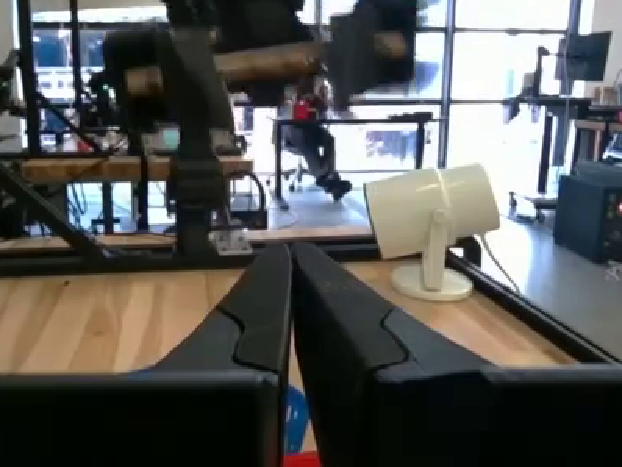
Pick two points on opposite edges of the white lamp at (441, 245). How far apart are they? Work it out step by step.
Actual size ≈ 16.9 cm
Endpoints: (422, 168), (455, 300)
Size in the image = √((455 − 422)² + (300 − 168)²) = 136 px
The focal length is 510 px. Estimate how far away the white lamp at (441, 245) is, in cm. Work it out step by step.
Depth = focal length × actual size ÷ size in the image = 510 × 16.9 ÷ 136 = 63.4 cm
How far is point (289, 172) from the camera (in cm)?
404.6
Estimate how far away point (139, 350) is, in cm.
51.7
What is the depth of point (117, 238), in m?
0.86
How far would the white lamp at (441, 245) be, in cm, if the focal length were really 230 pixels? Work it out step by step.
Depth = focal length × actual size ÷ size in the image = 230 × 16.9 ÷ 136 = 28.6 cm
